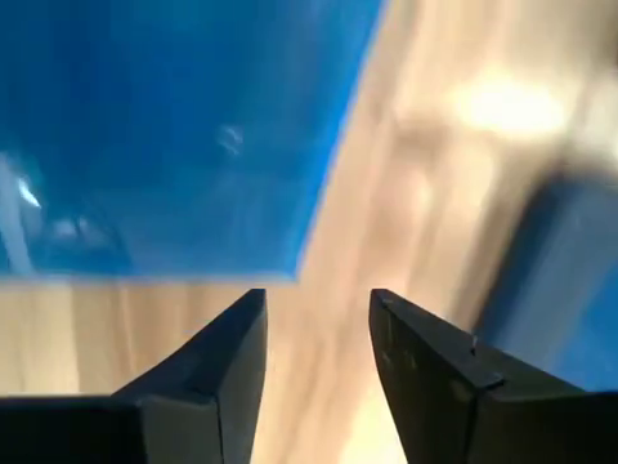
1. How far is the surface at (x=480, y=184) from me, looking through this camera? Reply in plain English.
From where the picture was taken, the surface at (x=480, y=184) is about 23.8 cm away.
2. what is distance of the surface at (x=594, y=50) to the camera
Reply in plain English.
Looking through the camera, the surface at (x=594, y=50) is about 23.0 cm away.
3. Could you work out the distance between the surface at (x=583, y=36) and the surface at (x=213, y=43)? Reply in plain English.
Taking depth into account, the surface at (x=583, y=36) and the surface at (x=213, y=43) are 19.5 cm apart.
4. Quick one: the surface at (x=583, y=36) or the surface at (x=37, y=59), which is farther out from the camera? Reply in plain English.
Given the surface at (x=37, y=59) and the surface at (x=583, y=36), the farther one from the lens is the surface at (x=583, y=36).
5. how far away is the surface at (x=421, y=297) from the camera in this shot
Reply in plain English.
The distance between the lens and the surface at (x=421, y=297) is 26.2 cm.
